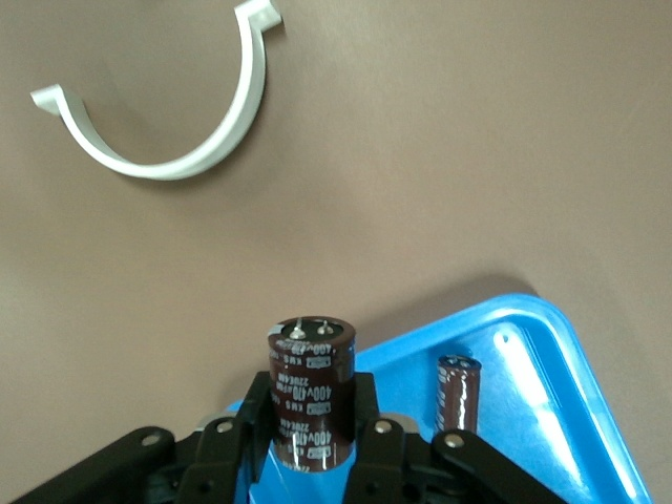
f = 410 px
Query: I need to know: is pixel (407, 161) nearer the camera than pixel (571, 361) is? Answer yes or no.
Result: no
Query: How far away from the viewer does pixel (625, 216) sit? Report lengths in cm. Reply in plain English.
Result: The depth is 27 centimeters.
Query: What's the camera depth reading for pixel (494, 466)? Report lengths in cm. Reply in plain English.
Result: 10 centimeters from the camera.
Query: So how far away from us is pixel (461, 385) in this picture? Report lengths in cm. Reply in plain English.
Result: It's about 27 centimeters away.
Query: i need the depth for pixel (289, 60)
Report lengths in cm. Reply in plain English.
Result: The camera is 30 centimeters from pixel (289, 60).
